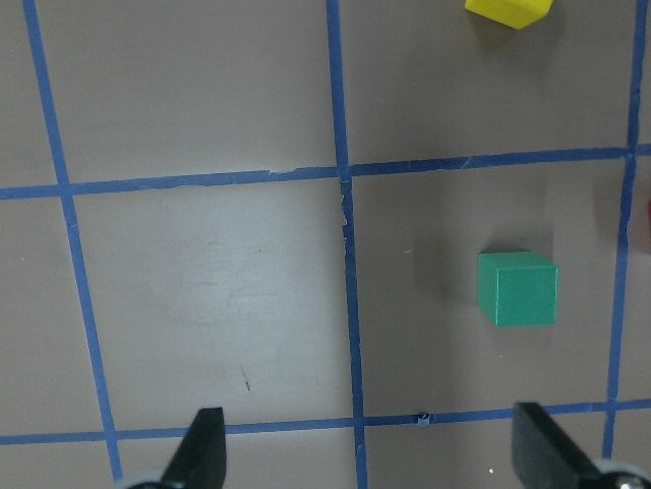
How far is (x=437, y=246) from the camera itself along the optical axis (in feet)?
1.355

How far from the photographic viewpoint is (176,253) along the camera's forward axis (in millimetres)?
416

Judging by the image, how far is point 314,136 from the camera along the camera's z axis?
39.3 cm

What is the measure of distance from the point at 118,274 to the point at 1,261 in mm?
104

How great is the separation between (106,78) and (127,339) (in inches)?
8.97

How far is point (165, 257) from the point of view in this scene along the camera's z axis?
0.417 meters

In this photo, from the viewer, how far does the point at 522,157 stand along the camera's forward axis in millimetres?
396

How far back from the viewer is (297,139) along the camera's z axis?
1.291ft

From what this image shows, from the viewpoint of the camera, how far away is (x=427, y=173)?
399 millimetres

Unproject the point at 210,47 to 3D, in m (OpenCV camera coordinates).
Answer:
(-0.095, -0.159, 0.378)

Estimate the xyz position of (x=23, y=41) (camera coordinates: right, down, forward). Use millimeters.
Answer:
(-245, -165, 377)

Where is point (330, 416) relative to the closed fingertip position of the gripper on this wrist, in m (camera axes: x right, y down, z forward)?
(-0.011, 0.104, 0.290)

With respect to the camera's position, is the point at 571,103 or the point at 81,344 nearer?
the point at 571,103

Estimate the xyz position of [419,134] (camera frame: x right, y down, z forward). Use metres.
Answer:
(0.076, -0.093, 0.392)

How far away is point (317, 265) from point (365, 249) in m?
0.045

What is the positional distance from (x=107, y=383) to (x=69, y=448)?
0.083 meters

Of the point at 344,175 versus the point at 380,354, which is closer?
the point at 344,175

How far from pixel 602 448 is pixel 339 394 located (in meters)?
0.263

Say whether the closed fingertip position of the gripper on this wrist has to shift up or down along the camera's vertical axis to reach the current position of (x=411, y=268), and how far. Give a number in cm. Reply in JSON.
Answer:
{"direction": "up", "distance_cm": 3.8}

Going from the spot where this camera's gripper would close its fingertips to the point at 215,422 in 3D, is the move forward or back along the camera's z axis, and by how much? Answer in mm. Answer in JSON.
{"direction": "back", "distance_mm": 25}

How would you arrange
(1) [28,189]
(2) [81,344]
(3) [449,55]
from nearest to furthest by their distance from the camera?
(3) [449,55] → (1) [28,189] → (2) [81,344]

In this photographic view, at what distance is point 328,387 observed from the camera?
1.456 ft

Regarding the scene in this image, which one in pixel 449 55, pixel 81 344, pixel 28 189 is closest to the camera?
pixel 449 55

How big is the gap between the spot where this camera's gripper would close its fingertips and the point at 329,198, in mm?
263

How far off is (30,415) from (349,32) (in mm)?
457

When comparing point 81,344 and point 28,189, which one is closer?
point 28,189

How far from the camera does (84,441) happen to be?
1.502ft
